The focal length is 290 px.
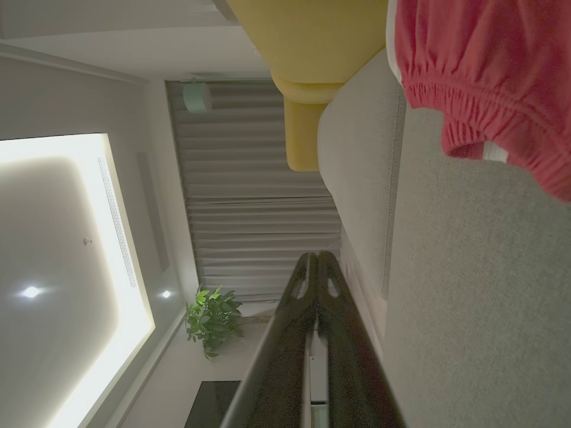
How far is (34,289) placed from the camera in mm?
1861

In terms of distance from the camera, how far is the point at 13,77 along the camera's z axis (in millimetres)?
2056

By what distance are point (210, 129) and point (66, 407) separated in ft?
9.581

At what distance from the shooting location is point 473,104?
0.121 m

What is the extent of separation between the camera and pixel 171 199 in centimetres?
377.6

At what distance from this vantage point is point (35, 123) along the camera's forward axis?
86.97 inches

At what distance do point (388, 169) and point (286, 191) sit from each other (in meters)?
3.239

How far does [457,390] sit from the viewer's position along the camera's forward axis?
20.3cm

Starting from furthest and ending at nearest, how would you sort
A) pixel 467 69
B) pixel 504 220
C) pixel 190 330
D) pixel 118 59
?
pixel 190 330
pixel 118 59
pixel 504 220
pixel 467 69

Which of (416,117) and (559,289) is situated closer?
(559,289)

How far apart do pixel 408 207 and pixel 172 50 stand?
7.638 ft

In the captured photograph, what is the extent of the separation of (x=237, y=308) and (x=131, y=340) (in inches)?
48.10

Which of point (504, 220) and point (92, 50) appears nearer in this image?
point (504, 220)

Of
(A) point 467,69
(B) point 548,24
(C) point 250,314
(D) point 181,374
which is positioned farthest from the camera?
(C) point 250,314

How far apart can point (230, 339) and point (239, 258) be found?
3.457ft

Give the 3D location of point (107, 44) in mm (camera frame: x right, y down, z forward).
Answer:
(-1112, -1062, 1999)

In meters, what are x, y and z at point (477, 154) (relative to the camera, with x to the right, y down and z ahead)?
(0.118, -0.037, 0.172)

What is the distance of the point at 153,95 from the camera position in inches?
137.04

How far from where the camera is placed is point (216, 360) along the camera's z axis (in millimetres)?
3165

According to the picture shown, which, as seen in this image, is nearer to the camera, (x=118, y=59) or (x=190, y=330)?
(x=118, y=59)

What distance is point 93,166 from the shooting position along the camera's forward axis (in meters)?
2.489

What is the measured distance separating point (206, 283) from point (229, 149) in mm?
1872

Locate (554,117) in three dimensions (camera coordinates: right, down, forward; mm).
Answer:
(96, -35, 96)
